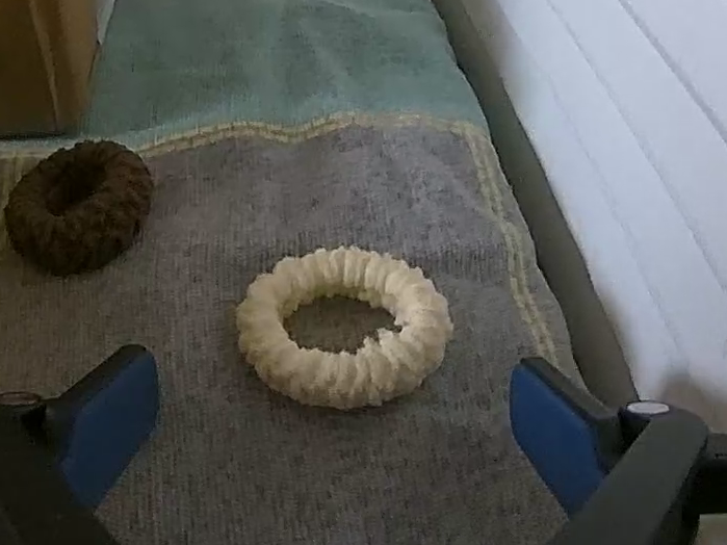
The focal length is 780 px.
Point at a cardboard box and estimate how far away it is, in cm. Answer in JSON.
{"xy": [28, 24], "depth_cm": 21.3}
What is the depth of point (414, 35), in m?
0.293
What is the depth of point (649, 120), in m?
0.185
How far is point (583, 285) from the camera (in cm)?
22.7
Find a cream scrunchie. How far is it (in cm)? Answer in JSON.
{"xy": [392, 362], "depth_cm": 16.6}
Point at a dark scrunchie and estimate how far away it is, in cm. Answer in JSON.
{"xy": [75, 211], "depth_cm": 19.1}
